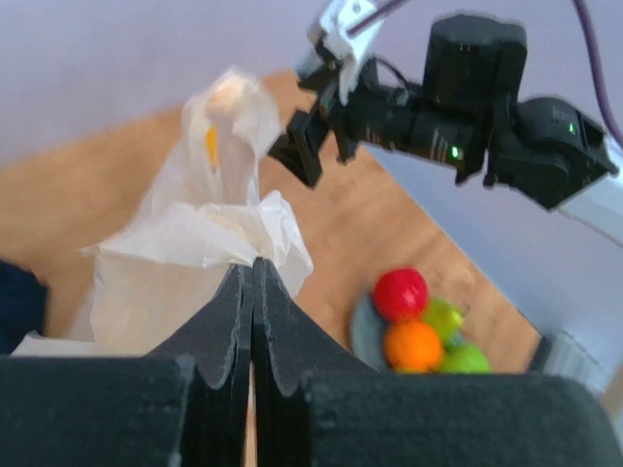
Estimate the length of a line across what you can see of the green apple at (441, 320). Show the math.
Physical size ≈ 5.2 cm
Edges: (424, 310), (458, 330)
Size in the image = √((458 − 424)² + (330 − 310)²) = 39 px
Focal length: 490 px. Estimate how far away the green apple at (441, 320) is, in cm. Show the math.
Depth = focal length × physical size / size in the image = 490 × 5.2 / 39 = 65.3 cm
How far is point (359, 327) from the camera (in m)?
0.70
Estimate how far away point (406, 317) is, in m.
0.68
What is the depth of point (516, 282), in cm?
94.5
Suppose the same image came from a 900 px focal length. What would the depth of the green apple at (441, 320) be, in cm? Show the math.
Depth = focal length × physical size / size in the image = 900 × 5.2 / 39 = 120.0 cm
